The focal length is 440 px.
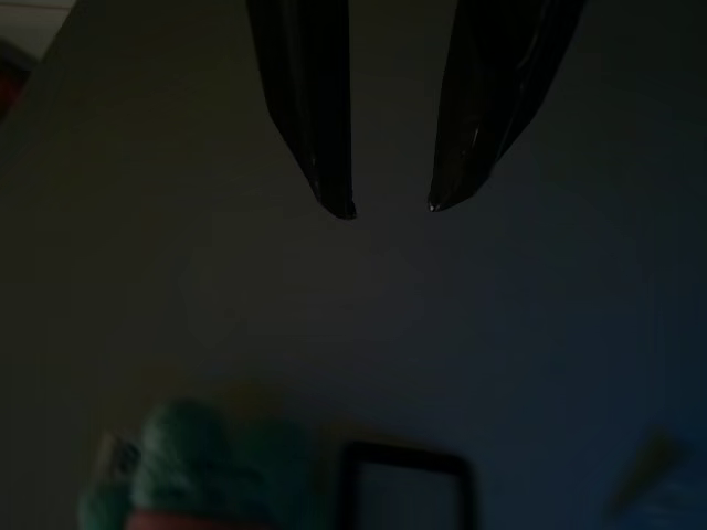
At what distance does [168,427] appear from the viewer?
188 millimetres

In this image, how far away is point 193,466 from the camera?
0.180 meters

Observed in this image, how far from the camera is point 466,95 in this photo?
79 millimetres

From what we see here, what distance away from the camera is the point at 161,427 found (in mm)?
189

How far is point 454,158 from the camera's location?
0.298 ft
